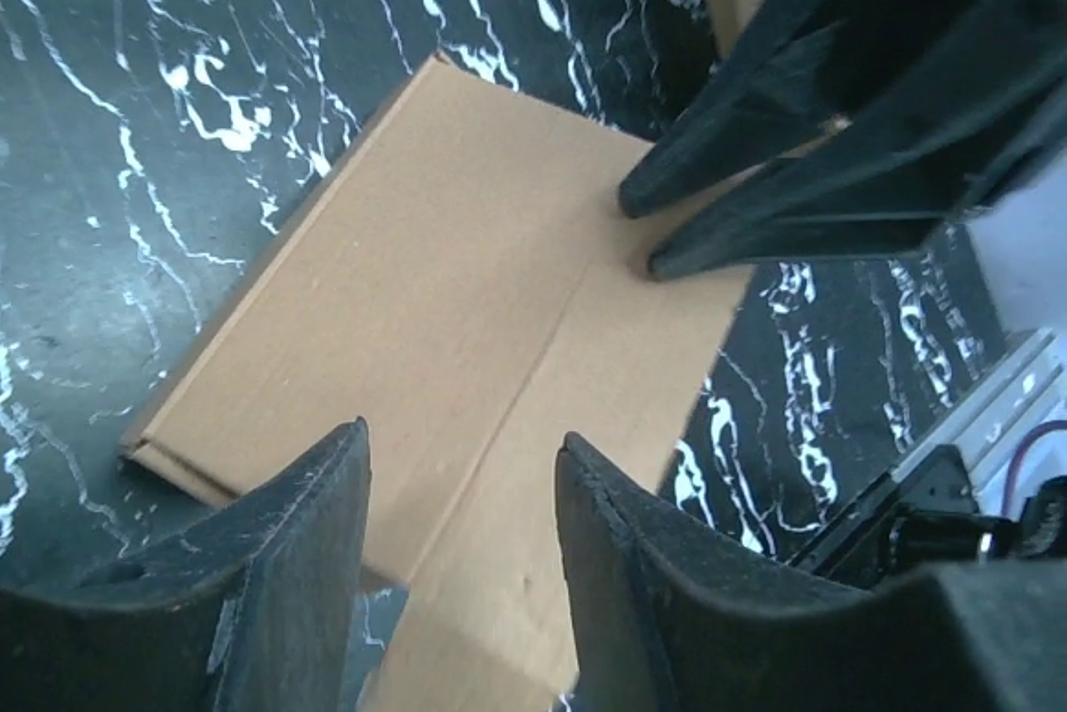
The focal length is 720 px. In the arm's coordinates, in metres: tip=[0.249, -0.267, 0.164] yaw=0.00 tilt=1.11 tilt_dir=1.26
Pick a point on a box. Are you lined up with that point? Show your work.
Box: at (457, 298)
Where the gripper would land if lowered vertically: (261, 451)
Offset right in the picture ~ 0.034 m
Offset up in the picture ~ 0.047 m
Picture right, in the arm's axes = (cos(yaw), sin(yaw)) = (cos(0.00), sin(0.00)) = (1.000, 0.000)
Picture up, in the arm's axes = (-sin(yaw), cos(yaw)) = (0.000, 1.000)
Move = offset right * picture right + offset up * picture up = 0.034 * (1.000, 0.000) + 0.047 * (0.000, 1.000) = (0.034, 0.047) m
New position = tip + move = (0.249, -0.267) + (0.034, 0.047) = (0.283, -0.220) m
Distance to move = sqrt(0.034**2 + 0.047**2) = 0.058 m
Lined up (within 0.02 m)? 0.058 >= 0.02, so no
